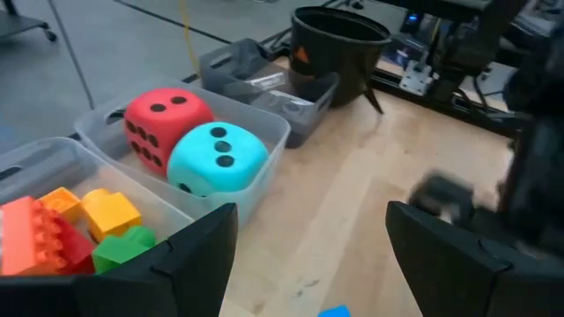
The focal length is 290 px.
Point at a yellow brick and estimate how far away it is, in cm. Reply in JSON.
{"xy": [115, 216], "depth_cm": 24.0}
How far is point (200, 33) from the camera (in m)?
2.724
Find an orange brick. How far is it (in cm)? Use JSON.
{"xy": [32, 245], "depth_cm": 20.3}
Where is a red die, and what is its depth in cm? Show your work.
Location: (167, 111)
Edges: (136, 152), (188, 91)
Size in the image = √((188 - 136)² + (152 - 91)²) = 80 px
True size ≈ 9.5 cm
Distance from the camera = focal length × true size / size in the image = 290 × 9.5 / 80 = 34.4 cm
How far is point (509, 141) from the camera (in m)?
0.545
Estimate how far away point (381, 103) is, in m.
0.581
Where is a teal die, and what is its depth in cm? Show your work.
Location: (220, 154)
Edges: (177, 142), (253, 178)
Size in the image = √((253 - 177)² + (178 - 142)²) = 84 px
True size ≈ 8.3 cm
Distance from the camera = focal length × true size / size in the image = 290 × 8.3 / 84 = 28.7 cm
